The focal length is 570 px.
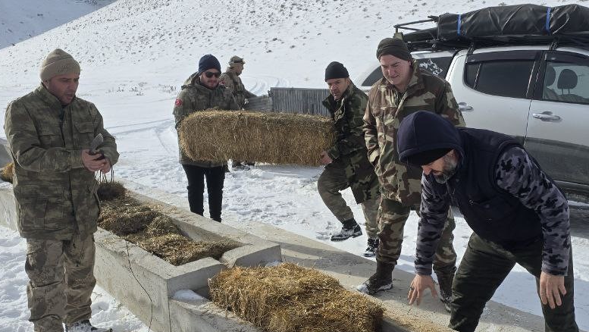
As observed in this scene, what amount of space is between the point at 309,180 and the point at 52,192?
515 centimetres

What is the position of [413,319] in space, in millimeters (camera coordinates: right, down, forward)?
(696, 895, 3274)

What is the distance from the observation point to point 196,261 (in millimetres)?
4026

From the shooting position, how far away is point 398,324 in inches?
124

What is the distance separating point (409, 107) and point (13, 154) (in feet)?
8.34

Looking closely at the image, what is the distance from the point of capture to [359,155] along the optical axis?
206 inches

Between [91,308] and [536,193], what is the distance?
131 inches

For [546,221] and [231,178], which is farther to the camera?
[231,178]

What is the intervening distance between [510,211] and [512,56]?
11.9 feet

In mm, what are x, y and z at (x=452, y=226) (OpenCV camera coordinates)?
(1179, 447, 4167)

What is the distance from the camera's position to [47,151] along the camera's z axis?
341 centimetres

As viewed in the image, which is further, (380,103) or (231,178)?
(231,178)

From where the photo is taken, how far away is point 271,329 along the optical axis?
10.2 ft

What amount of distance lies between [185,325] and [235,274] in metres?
0.43

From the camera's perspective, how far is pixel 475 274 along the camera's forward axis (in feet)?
10.1

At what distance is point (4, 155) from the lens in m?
8.58

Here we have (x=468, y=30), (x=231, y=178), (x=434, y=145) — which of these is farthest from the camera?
(x=231, y=178)

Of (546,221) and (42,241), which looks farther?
(42,241)

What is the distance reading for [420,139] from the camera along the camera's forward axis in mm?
2478

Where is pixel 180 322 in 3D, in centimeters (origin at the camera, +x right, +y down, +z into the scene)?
(-71, 98, 358)

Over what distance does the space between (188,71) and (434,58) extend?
2575cm

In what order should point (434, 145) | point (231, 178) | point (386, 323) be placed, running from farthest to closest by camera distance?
point (231, 178)
point (386, 323)
point (434, 145)

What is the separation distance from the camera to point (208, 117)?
583 centimetres
